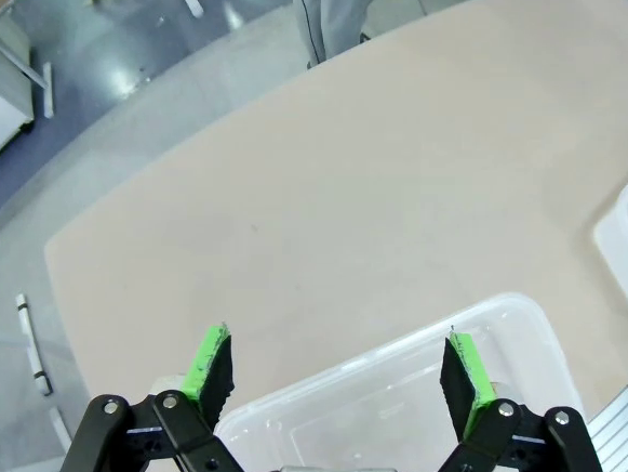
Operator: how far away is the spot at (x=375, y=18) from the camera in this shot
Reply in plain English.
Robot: Around 1.57 m.
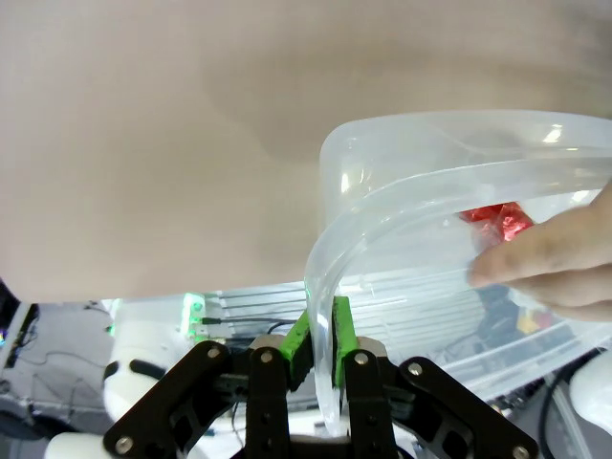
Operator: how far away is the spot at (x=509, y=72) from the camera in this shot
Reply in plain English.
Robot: Around 0.28 m.
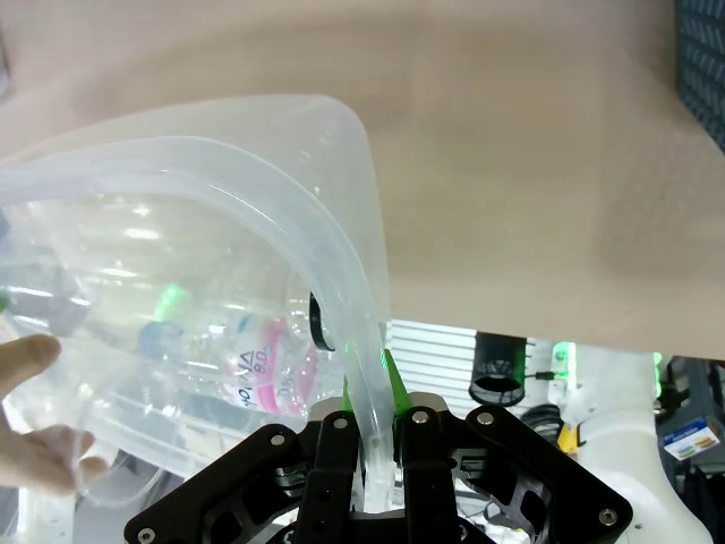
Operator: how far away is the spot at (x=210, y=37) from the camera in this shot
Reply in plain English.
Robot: Around 0.26 m.
